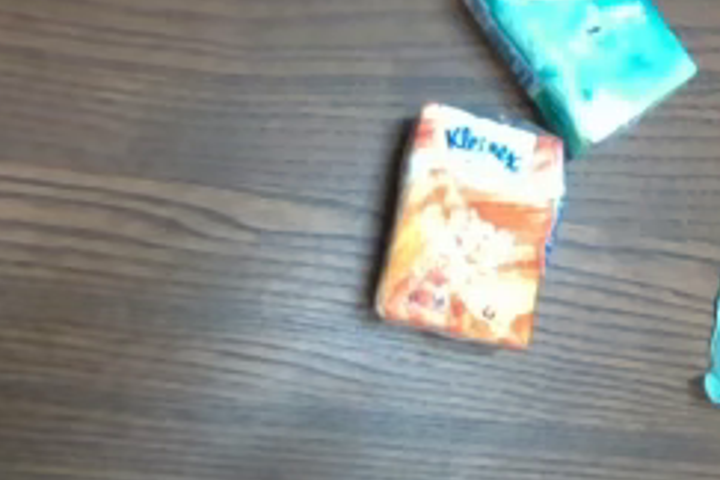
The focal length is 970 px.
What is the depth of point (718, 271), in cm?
36.9
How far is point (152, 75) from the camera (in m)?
0.331
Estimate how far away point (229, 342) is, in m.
0.326
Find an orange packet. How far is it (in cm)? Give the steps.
Location: (481, 197)
Endpoints: (449, 333), (497, 122)
Size in the image = √((497 − 449)² + (333 − 122)²) = 216 px
Actual size ≈ 7.3 cm
Distance from the camera = focal length × actual size ÷ size in the image = 970 × 7.3 ÷ 216 = 32.8 cm
